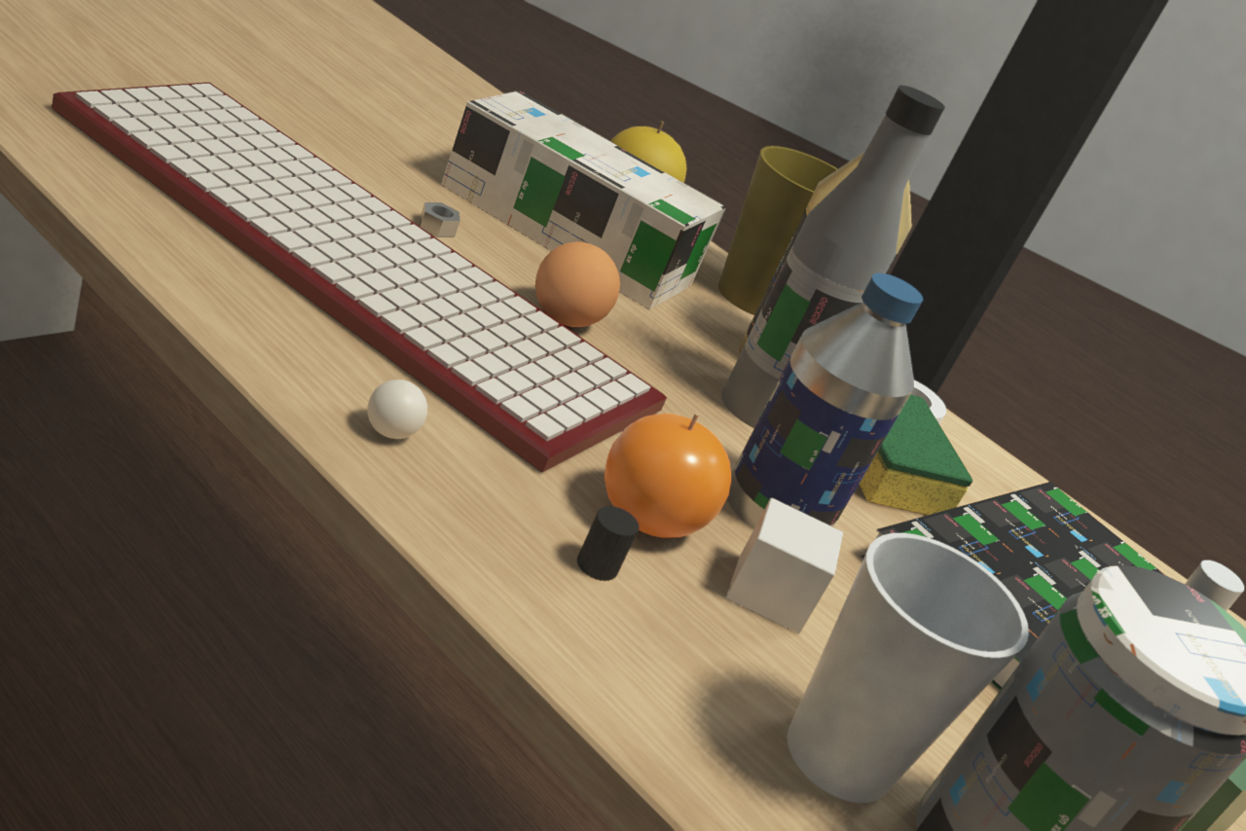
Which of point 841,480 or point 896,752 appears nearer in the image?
point 896,752

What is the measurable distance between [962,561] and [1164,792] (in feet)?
0.43

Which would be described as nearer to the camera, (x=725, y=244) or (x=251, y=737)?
(x=251, y=737)

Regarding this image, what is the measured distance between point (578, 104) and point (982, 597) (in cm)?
308.4

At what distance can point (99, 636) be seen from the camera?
54.54 inches

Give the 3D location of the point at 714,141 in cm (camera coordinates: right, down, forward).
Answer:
(26.5, -79.7, 366.1)

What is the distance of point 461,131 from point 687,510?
418 millimetres

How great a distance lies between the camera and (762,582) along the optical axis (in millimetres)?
654

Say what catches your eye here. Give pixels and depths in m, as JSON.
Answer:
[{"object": "cap", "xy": [607, 543], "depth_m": 0.626}, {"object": "cup", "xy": [901, 666], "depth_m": 0.522}]

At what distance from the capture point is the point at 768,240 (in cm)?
94.3

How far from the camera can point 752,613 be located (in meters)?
0.66

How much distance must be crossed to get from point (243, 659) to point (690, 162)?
2.30 meters

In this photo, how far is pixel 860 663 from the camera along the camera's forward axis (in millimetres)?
537

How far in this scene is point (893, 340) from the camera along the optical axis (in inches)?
26.70

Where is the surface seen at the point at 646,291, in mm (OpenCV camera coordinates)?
(17, -90, 914)

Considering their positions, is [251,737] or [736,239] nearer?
[736,239]

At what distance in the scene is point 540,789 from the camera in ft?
4.71

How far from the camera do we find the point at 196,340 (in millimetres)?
682
